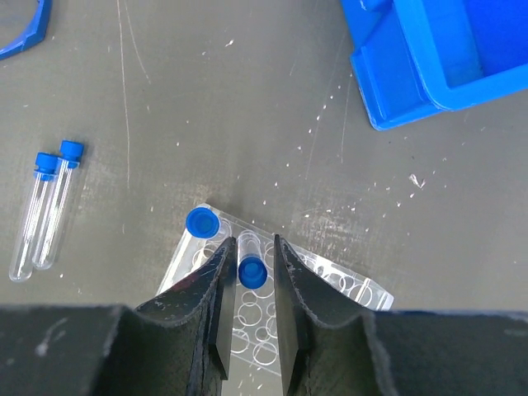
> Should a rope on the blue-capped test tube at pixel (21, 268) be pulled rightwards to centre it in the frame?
yes
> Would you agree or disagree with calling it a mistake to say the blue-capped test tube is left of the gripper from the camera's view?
disagree
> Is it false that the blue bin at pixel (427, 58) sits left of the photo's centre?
yes
